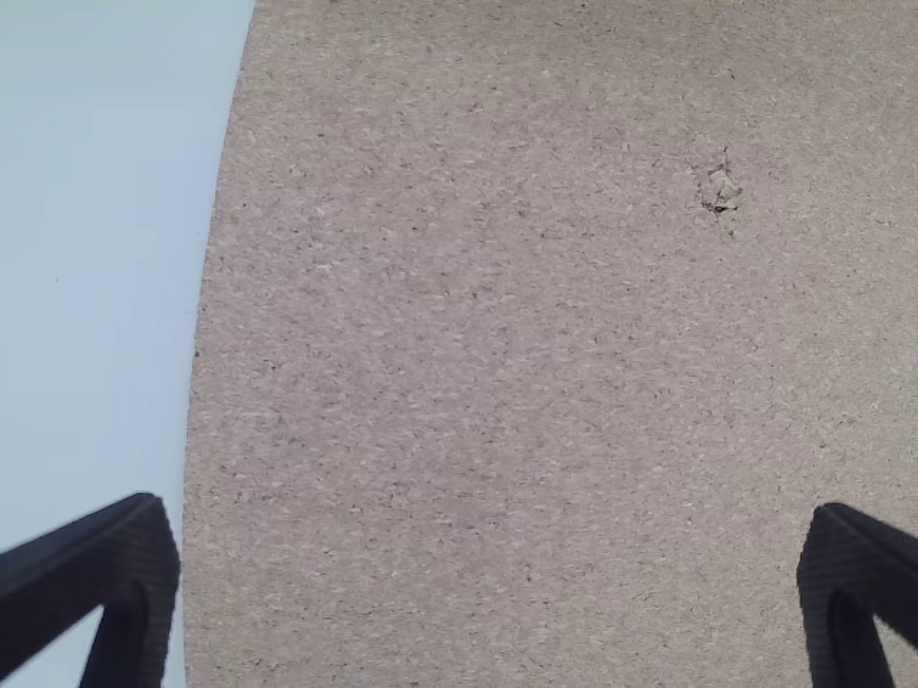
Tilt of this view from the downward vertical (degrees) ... 3°
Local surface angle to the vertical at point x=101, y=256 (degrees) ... 90°
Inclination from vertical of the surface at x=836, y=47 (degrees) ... 90°
